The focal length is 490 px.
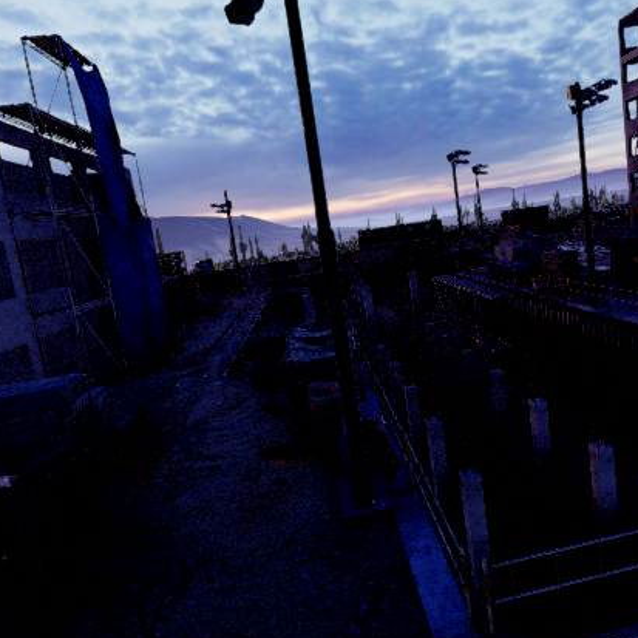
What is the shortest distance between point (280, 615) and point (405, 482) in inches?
159

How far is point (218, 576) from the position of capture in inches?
371

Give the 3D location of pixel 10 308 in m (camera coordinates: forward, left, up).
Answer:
(20.22, 11.30, 0.51)

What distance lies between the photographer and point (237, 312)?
43.2 m

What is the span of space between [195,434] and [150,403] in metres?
5.05

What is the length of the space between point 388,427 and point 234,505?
4851 millimetres

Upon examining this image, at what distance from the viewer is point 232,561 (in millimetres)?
9791

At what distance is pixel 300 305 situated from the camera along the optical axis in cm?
7073

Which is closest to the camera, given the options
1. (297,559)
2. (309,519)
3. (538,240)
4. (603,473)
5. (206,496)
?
(297,559)

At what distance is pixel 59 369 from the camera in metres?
30.7

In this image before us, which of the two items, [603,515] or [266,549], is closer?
[266,549]

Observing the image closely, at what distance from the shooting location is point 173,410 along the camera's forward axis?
1951cm

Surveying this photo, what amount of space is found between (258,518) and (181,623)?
114 inches

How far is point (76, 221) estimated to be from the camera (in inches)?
1030

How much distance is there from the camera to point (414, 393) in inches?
1053

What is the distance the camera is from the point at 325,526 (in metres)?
10.2

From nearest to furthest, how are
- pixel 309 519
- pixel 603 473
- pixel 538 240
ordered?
pixel 309 519 → pixel 603 473 → pixel 538 240

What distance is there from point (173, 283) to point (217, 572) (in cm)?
3476

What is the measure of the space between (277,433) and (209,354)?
1425 centimetres

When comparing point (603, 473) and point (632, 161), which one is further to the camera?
point (632, 161)

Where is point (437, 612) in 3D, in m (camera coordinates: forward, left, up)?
(7.45, -1.82, -4.33)

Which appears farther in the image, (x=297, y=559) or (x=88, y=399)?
(x=88, y=399)

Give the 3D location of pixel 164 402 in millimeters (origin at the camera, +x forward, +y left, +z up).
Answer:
(20470, 5806, -3148)
